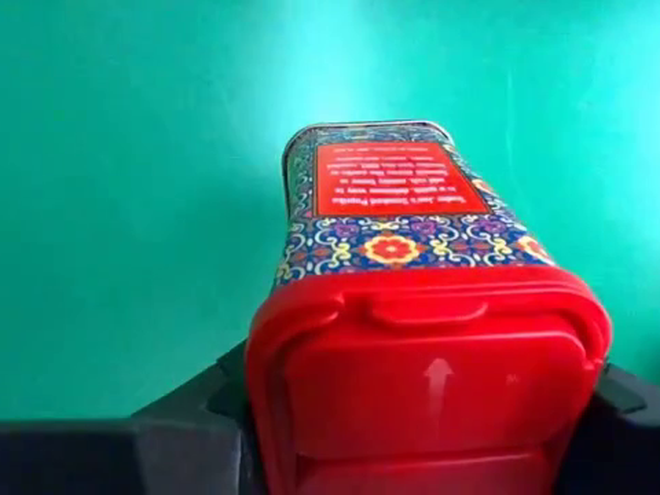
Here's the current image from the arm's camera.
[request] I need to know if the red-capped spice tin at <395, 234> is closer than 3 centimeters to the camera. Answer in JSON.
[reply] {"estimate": false}
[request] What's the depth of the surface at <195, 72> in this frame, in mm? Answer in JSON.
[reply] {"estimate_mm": 197}
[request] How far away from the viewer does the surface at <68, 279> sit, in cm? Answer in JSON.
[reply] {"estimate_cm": 19.4}
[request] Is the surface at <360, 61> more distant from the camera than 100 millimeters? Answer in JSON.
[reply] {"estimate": true}
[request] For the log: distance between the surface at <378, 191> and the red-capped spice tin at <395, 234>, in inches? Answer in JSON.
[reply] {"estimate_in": 0.6}
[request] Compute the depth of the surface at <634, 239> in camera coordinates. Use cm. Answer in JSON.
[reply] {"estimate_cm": 27.0}
